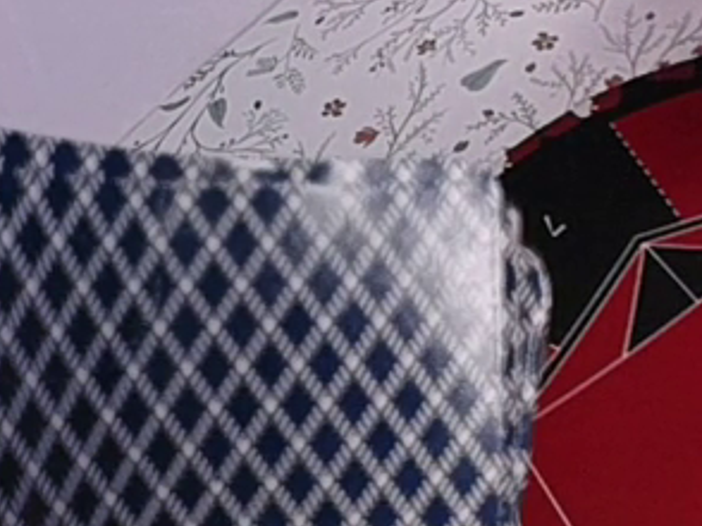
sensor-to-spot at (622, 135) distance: 42 cm
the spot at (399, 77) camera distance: 51 cm
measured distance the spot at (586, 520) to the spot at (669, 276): 12 cm
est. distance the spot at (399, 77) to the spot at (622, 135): 16 cm
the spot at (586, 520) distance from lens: 32 cm
